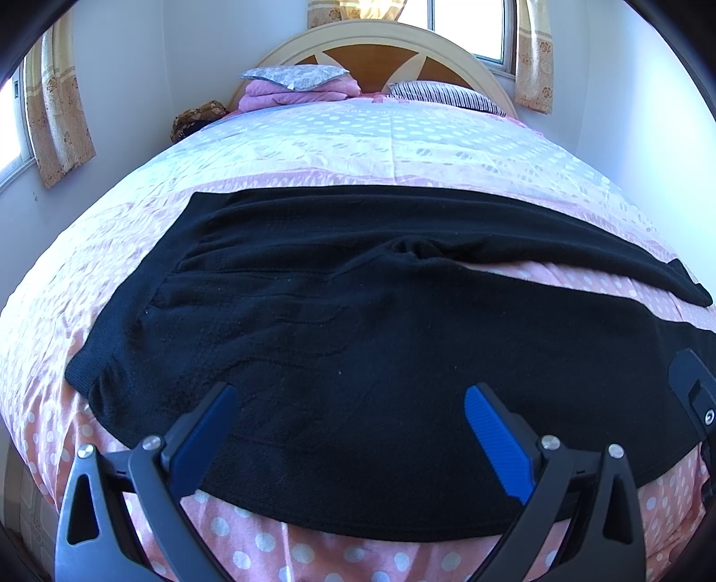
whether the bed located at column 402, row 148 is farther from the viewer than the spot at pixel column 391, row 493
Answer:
yes
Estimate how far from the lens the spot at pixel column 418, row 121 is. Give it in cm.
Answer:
63.4 cm
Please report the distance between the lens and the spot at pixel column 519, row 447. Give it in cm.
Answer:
6.1 cm
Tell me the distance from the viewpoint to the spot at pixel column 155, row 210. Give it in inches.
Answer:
12.5 in
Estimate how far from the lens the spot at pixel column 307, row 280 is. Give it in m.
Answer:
0.196 m
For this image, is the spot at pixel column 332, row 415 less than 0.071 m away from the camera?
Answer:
no
